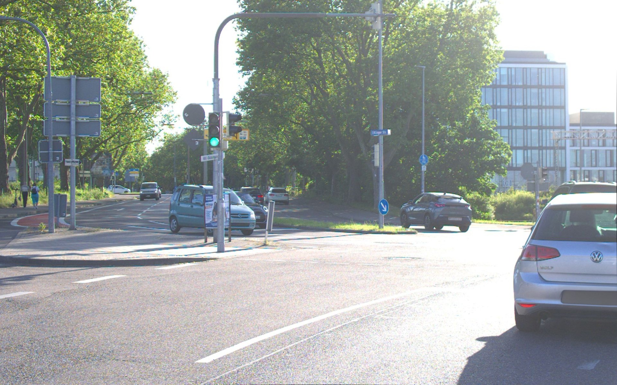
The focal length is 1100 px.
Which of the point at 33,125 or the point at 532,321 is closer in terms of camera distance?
the point at 532,321

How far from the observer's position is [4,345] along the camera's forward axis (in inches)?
407

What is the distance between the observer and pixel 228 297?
1457 cm

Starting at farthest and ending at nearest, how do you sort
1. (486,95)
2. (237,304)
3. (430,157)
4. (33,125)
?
1. (33,125)
2. (486,95)
3. (430,157)
4. (237,304)

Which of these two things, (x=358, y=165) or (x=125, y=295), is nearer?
(x=125, y=295)

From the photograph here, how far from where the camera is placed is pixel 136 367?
8933 mm

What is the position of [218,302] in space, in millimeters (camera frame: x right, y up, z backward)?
(-1123, -1441, -14010)

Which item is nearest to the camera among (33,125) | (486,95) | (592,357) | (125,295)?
(592,357)

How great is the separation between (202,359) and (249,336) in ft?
4.47

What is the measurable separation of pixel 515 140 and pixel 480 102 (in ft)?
14.5

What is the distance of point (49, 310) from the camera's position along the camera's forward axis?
520 inches

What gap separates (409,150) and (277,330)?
192 feet

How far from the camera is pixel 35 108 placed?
78.8 m

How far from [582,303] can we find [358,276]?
8048 millimetres

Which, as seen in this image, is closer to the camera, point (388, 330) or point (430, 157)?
point (388, 330)

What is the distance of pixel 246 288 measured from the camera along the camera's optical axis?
16029 millimetres

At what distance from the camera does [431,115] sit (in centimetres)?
7071

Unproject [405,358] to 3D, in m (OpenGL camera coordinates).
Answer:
(0.85, -1.45, -9.47)

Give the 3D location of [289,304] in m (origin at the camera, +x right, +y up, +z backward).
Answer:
(-0.21, -1.44, -13.67)

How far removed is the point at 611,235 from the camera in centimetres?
1014

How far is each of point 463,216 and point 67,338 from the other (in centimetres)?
3599

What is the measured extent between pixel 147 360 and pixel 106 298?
17.5 ft

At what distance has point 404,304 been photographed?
45.1 ft
